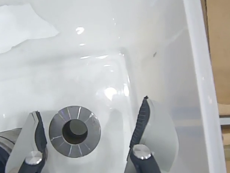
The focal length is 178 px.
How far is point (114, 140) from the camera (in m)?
0.181
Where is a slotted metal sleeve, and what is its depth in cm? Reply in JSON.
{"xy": [74, 136], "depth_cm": 13.6}
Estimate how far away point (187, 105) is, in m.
0.098
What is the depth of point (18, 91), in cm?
18.0
